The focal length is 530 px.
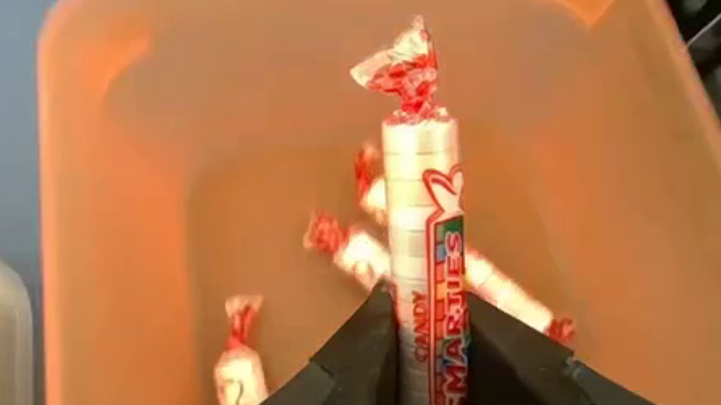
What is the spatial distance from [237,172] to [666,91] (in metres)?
0.12

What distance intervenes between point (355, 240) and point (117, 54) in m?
0.07

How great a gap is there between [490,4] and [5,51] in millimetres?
158

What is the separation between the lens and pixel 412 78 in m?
0.09

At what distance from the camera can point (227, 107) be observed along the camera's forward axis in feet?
0.49

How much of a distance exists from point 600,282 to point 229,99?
111 mm

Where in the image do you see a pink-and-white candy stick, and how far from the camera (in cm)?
[425,245], 8.7 cm

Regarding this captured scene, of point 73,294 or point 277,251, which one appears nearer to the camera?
point 73,294

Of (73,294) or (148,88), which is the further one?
(148,88)

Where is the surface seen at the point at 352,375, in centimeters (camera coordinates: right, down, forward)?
(-0.1, 2.3, 6.9)

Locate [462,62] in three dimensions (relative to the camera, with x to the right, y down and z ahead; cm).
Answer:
(2.8, -3.9, 14.8)

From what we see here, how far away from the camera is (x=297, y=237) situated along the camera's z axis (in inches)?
6.24

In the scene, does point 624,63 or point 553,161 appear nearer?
point 624,63

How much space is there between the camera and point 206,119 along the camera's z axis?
0.15 meters

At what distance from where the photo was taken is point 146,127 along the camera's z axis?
0.13 metres

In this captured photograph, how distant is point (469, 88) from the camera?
0.16 m

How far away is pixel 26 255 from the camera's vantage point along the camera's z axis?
0.15 metres

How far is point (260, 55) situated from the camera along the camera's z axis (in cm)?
13.4
